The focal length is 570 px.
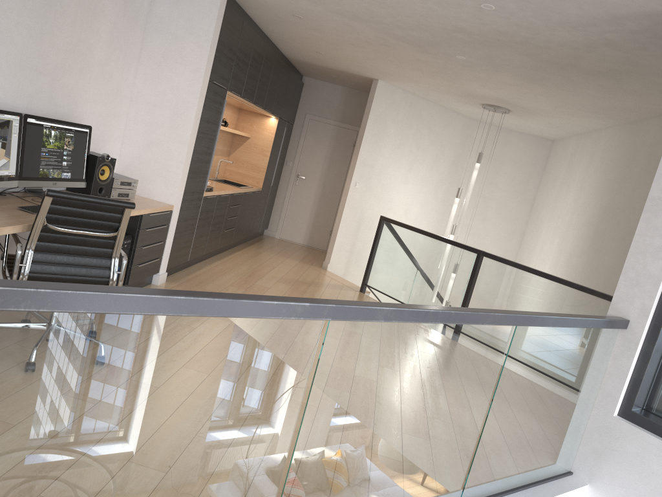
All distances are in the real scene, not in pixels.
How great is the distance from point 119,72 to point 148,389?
4041 millimetres

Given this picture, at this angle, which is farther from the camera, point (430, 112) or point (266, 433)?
point (430, 112)

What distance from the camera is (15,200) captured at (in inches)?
141

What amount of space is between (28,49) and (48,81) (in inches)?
11.9

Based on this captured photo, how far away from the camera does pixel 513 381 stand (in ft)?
8.07

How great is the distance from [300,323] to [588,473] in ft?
7.44

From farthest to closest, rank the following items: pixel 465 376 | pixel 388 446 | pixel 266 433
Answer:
1. pixel 465 376
2. pixel 388 446
3. pixel 266 433

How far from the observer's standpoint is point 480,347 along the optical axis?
2226 mm

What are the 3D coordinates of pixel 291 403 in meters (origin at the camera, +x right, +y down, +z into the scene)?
(-0.12, 0.46, 1.69)

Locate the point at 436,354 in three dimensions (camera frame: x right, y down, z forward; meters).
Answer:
(0.38, 0.38, 2.07)

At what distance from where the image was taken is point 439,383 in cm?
213

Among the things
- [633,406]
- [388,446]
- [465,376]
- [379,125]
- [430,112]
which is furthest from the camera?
[430,112]

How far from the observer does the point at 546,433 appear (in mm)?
2798

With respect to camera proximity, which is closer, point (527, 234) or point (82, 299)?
point (82, 299)

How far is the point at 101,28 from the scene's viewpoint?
4326 millimetres

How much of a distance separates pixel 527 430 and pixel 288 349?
5.14 ft

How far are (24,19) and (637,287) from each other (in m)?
3.84

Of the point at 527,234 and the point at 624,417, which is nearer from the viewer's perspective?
the point at 624,417

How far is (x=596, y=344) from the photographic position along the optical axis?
286cm

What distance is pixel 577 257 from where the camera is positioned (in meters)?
6.58

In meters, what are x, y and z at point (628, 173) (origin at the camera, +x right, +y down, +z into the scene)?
(3.02, -0.76, 5.81)

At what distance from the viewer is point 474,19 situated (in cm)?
402

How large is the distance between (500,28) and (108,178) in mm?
3141
